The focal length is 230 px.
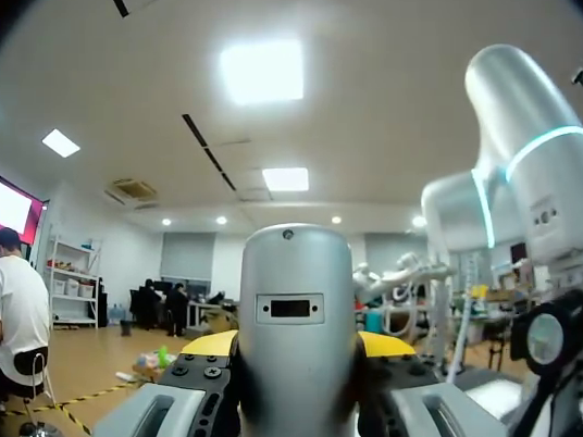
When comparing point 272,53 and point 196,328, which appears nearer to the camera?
point 272,53

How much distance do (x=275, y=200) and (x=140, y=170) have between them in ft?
7.492

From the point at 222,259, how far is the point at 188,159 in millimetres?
2964

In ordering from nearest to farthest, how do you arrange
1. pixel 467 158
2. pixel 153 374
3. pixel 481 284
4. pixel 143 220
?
pixel 153 374, pixel 467 158, pixel 481 284, pixel 143 220

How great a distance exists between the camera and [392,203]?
3.849 m

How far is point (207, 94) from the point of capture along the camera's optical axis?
1.753 meters

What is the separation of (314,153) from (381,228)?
3.020m

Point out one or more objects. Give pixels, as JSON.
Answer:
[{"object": "silver inspection probe", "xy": [297, 336]}]

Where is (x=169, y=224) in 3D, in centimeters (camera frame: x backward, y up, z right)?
(-492.3, -9.8, -290.1)

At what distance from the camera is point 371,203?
3.868 meters

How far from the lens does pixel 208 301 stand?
4518mm

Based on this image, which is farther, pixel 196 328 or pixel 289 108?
pixel 196 328

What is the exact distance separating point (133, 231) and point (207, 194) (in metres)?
2.634

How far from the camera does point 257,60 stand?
4.625ft

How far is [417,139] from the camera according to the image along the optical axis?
224.3 centimetres

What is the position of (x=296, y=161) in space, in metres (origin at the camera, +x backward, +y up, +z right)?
(-2.856, 0.723, 0.058)

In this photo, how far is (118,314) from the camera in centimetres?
364.5

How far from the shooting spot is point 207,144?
96.90 inches
